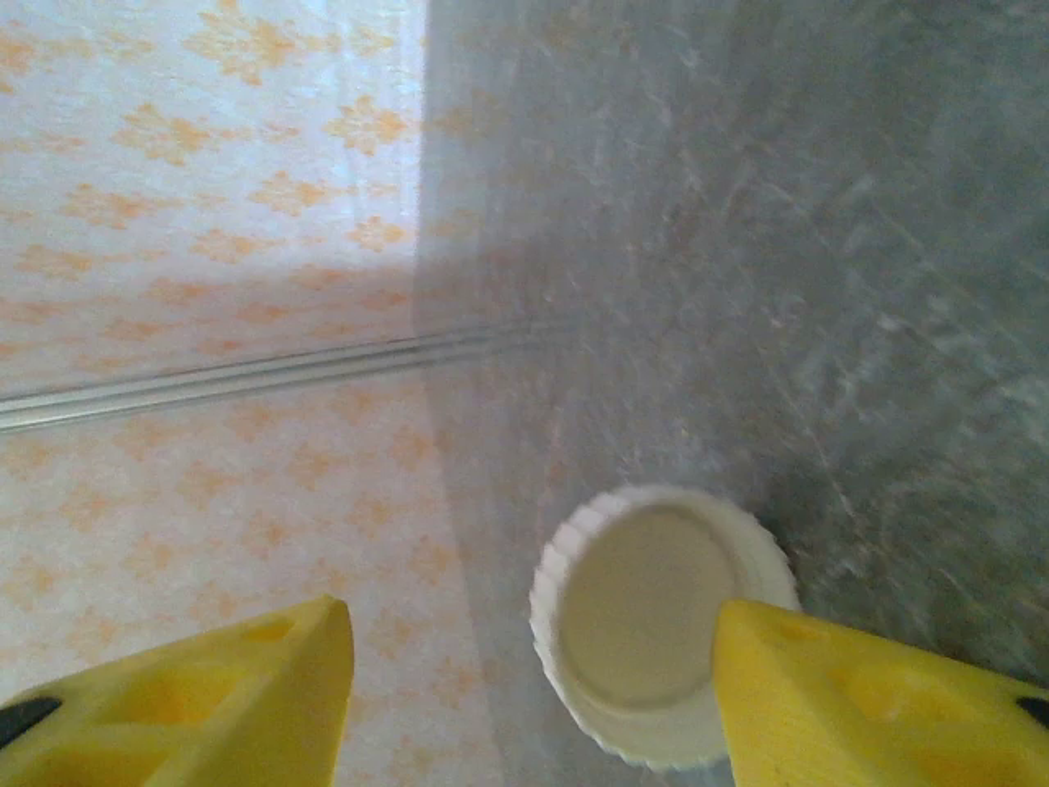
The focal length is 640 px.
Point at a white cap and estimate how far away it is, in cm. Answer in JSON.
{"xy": [635, 574], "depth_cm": 10.2}
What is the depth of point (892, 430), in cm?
7.8
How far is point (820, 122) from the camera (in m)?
0.081
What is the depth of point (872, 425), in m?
0.081
